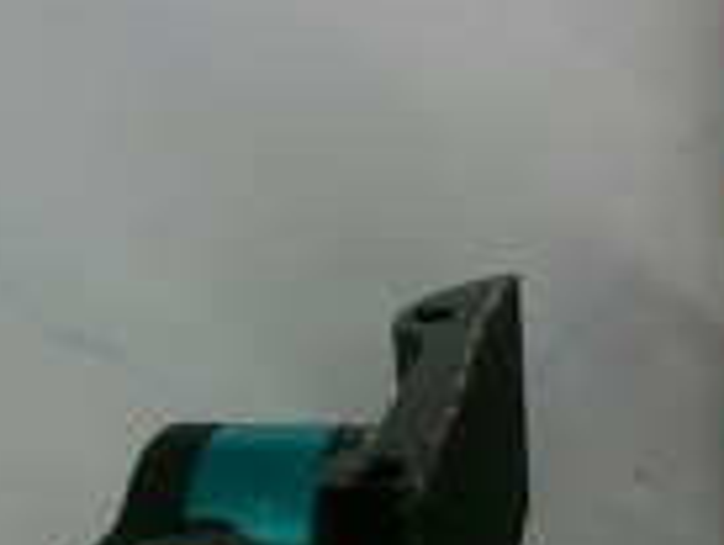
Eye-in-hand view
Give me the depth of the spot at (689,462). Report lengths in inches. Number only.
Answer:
4.5
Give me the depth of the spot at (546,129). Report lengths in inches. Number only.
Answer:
4.7
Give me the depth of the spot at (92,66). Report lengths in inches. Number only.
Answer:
5.2
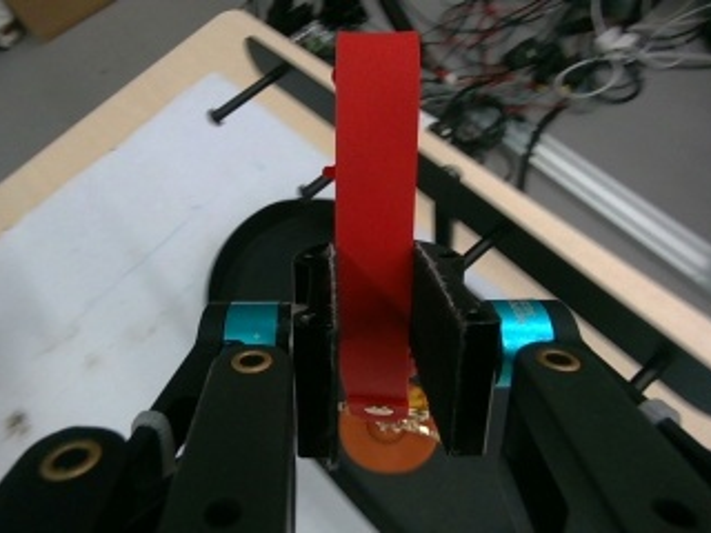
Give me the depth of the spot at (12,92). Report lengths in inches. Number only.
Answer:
57.6
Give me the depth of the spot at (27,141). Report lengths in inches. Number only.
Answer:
53.8
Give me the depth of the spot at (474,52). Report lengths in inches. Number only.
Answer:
51.6
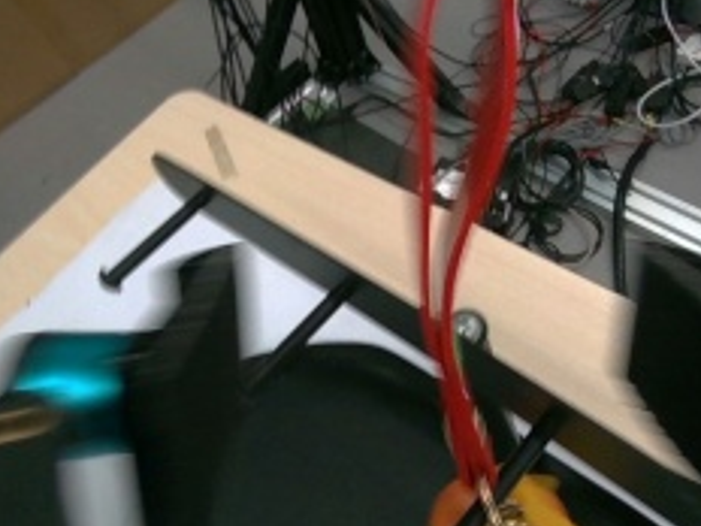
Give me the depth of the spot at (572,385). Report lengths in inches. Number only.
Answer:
13.9
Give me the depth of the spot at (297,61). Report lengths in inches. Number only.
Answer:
58.4
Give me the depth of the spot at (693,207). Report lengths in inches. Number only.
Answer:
42.6
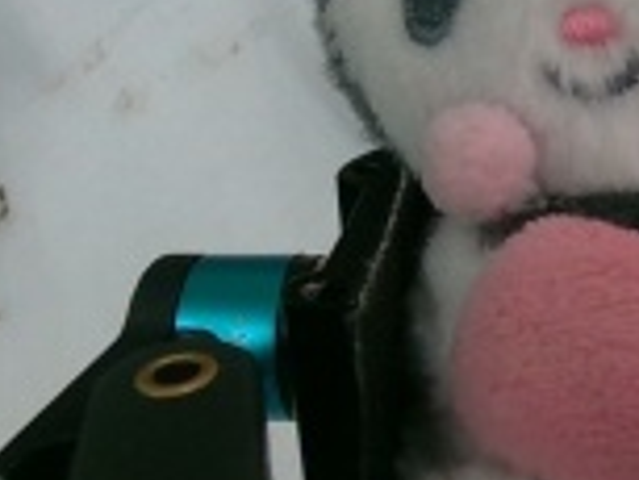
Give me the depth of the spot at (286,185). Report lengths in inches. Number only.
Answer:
15.1
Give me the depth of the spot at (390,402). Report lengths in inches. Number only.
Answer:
3.3
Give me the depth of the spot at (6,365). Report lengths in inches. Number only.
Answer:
15.9
